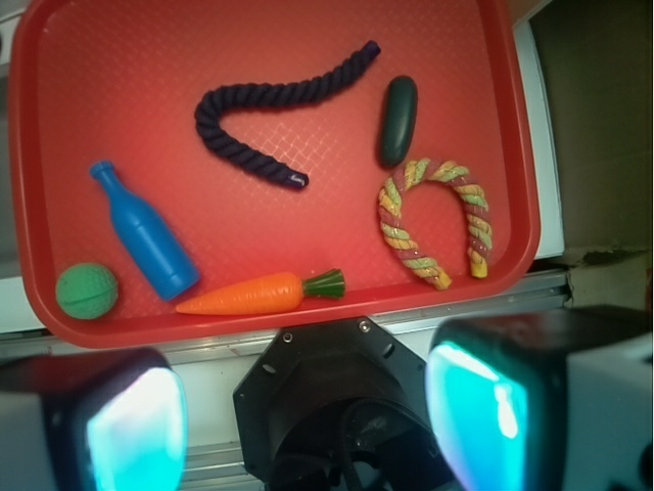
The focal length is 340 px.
How wide does the hand have to open to take the dark teal oval toy at pixel [403, 91]? A rough figure will do.
Answer: 2 cm.
How wide does the hand have to open to take the blue bottle at pixel [141, 229]? A rough figure will do.
Answer: 3 cm.
How wide does the hand have to open to take the green ball at pixel [87, 286]? A rough figure will do.
Answer: 4 cm.
Estimate the true distance between the red tray at pixel [109, 79] and the orange carrot at pixel [273, 294]. A rough figure will do.
Answer: 20 cm.
Give me the range from the camera to the red tray at pixel [109, 79]. A rough figure will do.
Answer: 23 cm.
